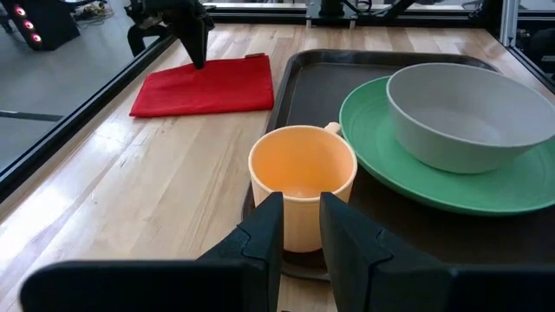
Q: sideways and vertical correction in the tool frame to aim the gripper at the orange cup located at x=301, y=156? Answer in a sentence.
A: To center the orange cup located at x=301, y=156 on the tool axis, the gripper moves 1.0 cm to the right and 3.4 cm down.
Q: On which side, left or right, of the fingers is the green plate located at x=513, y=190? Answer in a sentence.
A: Compared with the jaws, the green plate is off to the right.
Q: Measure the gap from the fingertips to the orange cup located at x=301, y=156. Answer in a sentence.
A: The orange cup sits 16.0 cm from the gripper's fingertips.
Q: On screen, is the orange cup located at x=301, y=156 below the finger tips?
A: No.
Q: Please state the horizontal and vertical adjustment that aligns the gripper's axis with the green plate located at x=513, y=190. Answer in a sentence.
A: The alignment correction needed for the green plate located at x=513, y=190 in the gripper frame is 23.6 cm to the right and 7.6 cm down.
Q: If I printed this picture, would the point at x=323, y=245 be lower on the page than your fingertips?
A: Yes.
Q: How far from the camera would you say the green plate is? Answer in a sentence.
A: The camera sees the green plate at a depth of 29.3 cm.
